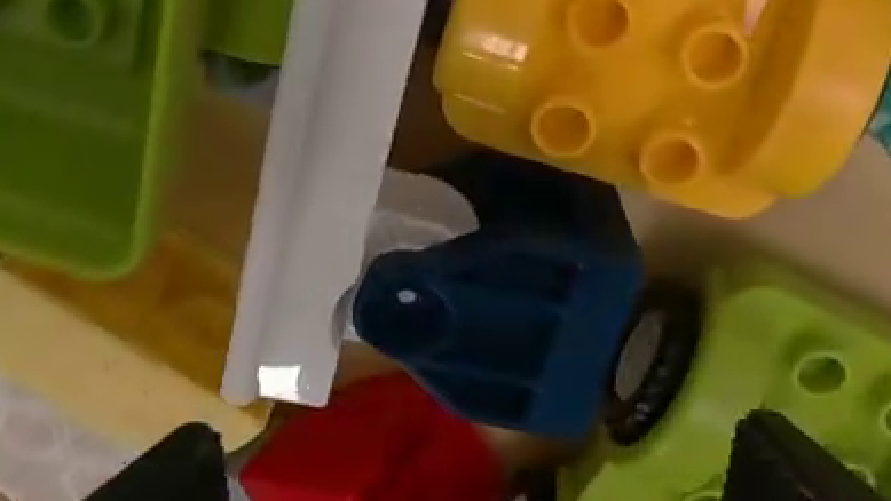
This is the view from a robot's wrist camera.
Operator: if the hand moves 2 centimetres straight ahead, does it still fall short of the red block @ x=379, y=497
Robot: Yes.
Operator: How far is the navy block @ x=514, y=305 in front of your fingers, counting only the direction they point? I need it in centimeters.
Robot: Approx. 3.5 centimetres.
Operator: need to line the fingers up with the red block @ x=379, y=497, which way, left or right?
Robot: Left.
